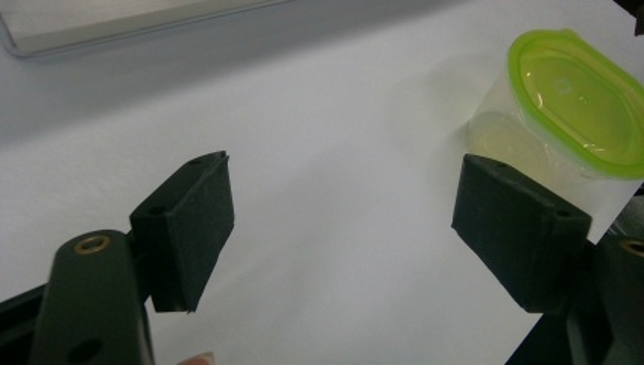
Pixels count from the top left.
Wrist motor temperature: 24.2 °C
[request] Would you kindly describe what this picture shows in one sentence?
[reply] A gripper's two open jaws are above a white surface, with a clear container with a green lid on the right and part of a pale, flat-sided object at the top left.
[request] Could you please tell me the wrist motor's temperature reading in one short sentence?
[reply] The wrist motor temperature is 24.2 °C.
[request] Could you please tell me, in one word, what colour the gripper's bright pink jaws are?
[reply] Black
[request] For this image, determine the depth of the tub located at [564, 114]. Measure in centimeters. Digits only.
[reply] 17.8
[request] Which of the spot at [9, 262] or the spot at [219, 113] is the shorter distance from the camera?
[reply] spot at [9, 262]
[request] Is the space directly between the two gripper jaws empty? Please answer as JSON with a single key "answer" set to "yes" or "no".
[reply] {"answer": "yes"}
